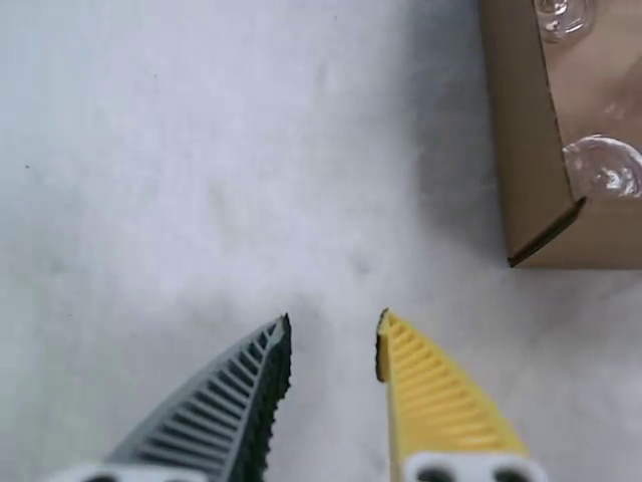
[request] Find the depth of the spot at pixel [355, 82]. Reply in plain English.
[reply] The spot at pixel [355, 82] sits 0.169 metres from the camera.
[request] how far away is the spot at pixel [615, 112] from the spot at pixel [164, 365]
Reply in plain English.
[reply] The real-world distance between the spot at pixel [164, 365] and the spot at pixel [615, 112] is approximately 0.178 metres.
[request] depth of the spot at pixel [615, 112]
Reply in plain English.
[reply] From where the picture was taken, the spot at pixel [615, 112] is about 0.159 metres away.
[request] Along the viewing direction, how far away is the spot at pixel [101, 170]? Reply in plain English.
[reply] The depth of the spot at pixel [101, 170] is 0.163 metres.
[request] How much distance lies between the spot at pixel [479, 197] and the spot at pixel [549, 393], point to point? Reply in plain English.
[reply] The spot at pixel [479, 197] and the spot at pixel [549, 393] sit about 0.069 metres from each other.
[request] I want to know how far the spot at pixel [164, 365] is from the camera. Reply in plain English.
[reply] Measured from the camera, the spot at pixel [164, 365] is 0.153 metres away.
